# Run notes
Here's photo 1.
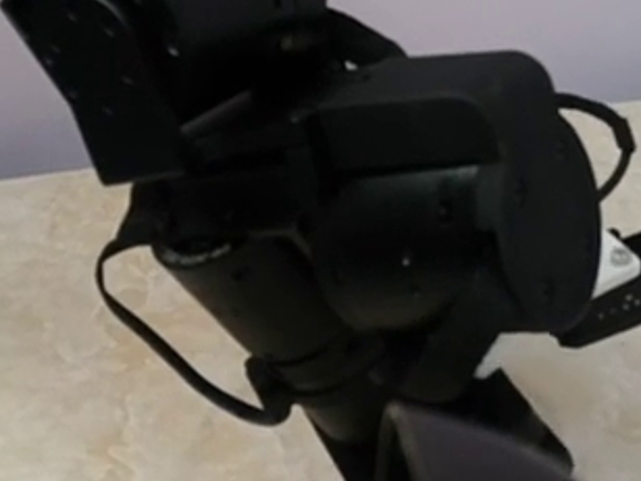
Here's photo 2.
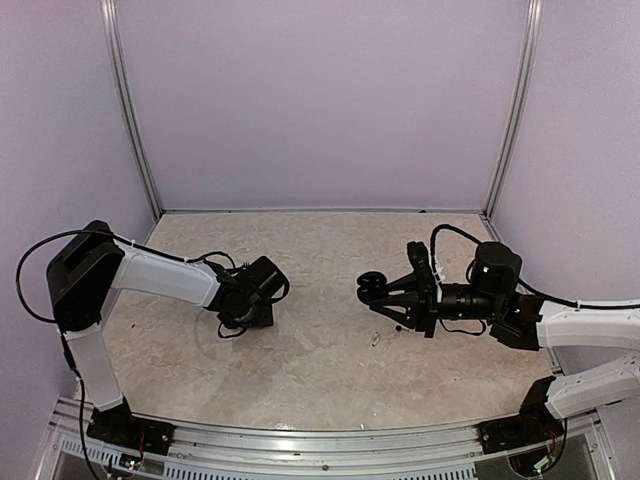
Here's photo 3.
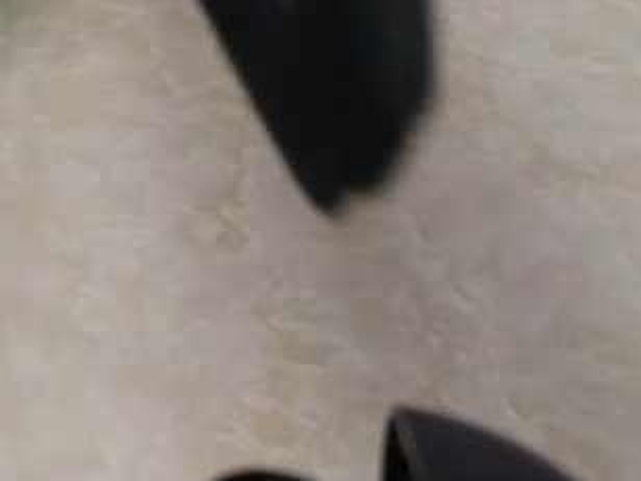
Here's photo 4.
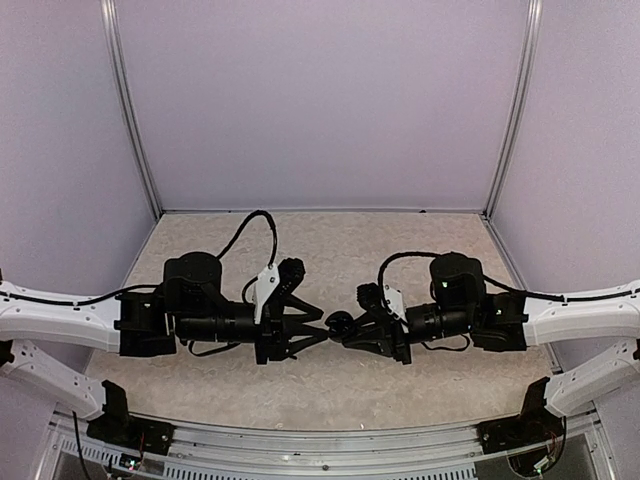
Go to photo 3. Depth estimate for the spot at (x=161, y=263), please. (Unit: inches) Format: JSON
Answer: {"answer_in": 15.7}
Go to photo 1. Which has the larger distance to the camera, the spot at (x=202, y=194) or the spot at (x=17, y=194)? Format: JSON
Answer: {"answer": "spot at (x=17, y=194)"}
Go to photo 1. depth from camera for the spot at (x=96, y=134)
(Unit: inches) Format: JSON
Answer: {"answer_in": 11.3}
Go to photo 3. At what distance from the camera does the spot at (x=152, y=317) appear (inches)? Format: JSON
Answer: {"answer_in": 14.9}
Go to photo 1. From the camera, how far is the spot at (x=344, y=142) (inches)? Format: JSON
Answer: {"answer_in": 10.7}
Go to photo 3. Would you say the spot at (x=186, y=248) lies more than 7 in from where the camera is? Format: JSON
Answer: {"answer": true}
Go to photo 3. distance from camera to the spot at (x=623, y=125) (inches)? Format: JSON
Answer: {"answer_in": 19.5}
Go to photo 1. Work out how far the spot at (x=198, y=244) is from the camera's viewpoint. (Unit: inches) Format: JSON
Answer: {"answer_in": 11.8}
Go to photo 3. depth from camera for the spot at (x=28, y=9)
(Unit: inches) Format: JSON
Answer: {"answer_in": 20.4}
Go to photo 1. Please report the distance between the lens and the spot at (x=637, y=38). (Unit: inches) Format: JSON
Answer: {"answer_in": 34.0}
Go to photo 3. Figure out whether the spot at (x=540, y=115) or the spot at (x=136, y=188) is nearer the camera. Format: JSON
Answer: {"answer": "spot at (x=136, y=188)"}
